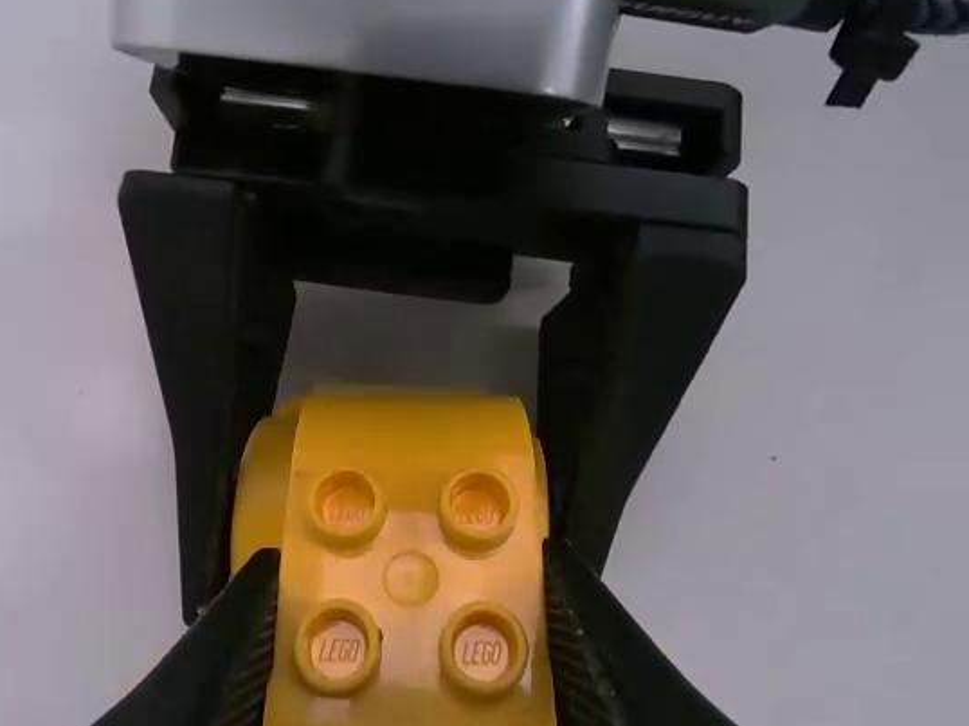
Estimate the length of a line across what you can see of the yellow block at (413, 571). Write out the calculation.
Real size ≈ 3.1 cm
Edges: (281, 571), (541, 571)
Apparent size = 541 − 281 = 260 px
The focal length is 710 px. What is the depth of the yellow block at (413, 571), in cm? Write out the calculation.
Distance = focal length × real size / apparent size = 710 × 3.1 / 260 = 8.5 cm
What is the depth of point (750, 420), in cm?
16.8
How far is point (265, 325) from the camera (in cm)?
13.5
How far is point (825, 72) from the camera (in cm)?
25.0
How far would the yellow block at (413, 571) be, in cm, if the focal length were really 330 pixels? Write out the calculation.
Distance = focal length × real size / apparent size = 330 × 3.1 / 260 = 3.9 cm
